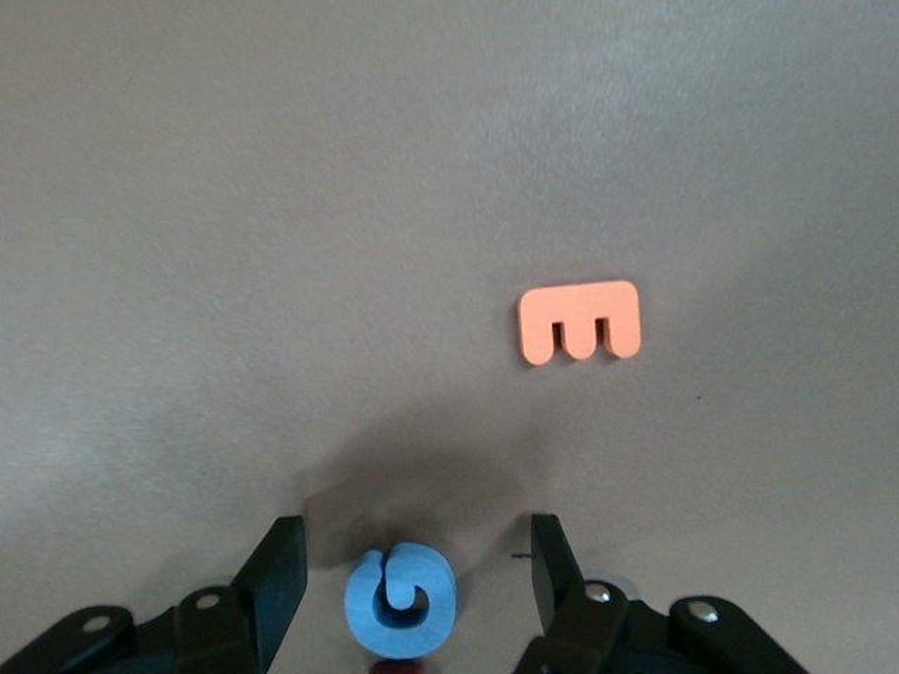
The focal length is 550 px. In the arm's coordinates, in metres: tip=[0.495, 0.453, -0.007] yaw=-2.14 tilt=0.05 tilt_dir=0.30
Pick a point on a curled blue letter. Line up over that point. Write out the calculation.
Curled blue letter: pixel (401, 603)
Spot straight below the gripper: (417, 537)
Error right in the picture ≈ -0.003 m
Error up in the picture ≈ -0.012 m
Picture right, in the arm's axes = (cos(yaw), sin(yaw)) = (cos(-2.14), sin(-2.14)) = (-0.539, -0.842)
Picture up, in the arm's axes = (-sin(yaw), cos(yaw)) = (0.842, -0.539)
Move = error right × picture right + error up × picture up = -0.003 × (-0.539, -0.842) + (-0.012) × (0.842, -0.539) = (-0.008, 0.009) m
Goal = tip + move = (0.495, 0.453) + (-0.008, 0.009) = (0.487, 0.462) m
Length of the move = √((-0.008)² + 0.009²) = 0.012 m
Lined up already (within 0.02 m)? 0.012 < 0.02, so yes
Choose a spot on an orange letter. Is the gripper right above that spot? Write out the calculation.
Orange letter: pixel (579, 320)
Spot straight below the gripper: (417, 537)
Error right in the picture ≈ 0.046 m
Error up in the picture ≈ 0.066 m
Picture right, in the arm's axes = (cos(yaw), sin(yaw)) = (cos(-2.14), sin(-2.14)) = (-0.539, -0.842)
Picture up, in the arm's axes = (-sin(yaw), cos(yaw)) = (0.842, -0.539)
Move = error right × picture right + error up × picture up = 0.046 × (-0.539, -0.842) + 0.066 × (0.842, -0.539) = (0.031, -0.074) m
Goal = tip + move = (0.495, 0.453) + (0.031, -0.074) = (0.526, 0.379) m
Length of the move = √(0.031² + (-0.074)²) = 0.080 m
Lined up (within 0.02 m)? 0.080 ≥ 0.02, so no
